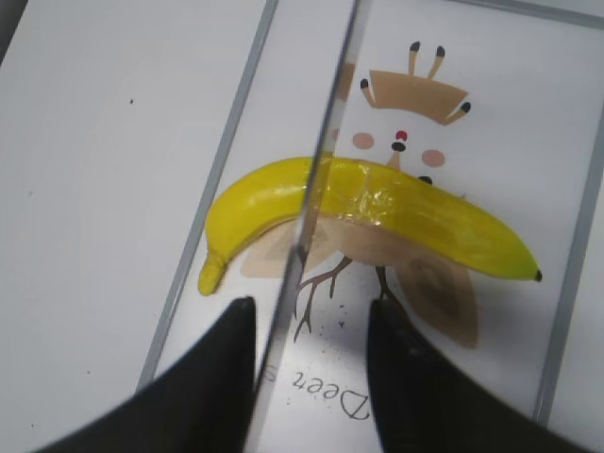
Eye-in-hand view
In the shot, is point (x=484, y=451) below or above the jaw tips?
Point (x=484, y=451) appears below the jaw tips in the shot.

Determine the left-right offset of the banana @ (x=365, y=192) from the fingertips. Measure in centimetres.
Relative to the jaws, the side-to-side position of the banana @ (x=365, y=192) is 2.9 cm right.

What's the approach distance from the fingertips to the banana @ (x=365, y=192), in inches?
Along the tool axis, the banana @ (x=365, y=192) sits beyond the tool tip by 5.2 in.

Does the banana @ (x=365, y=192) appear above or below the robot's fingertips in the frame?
The banana @ (x=365, y=192) appears above the robot's fingertips in the frame.

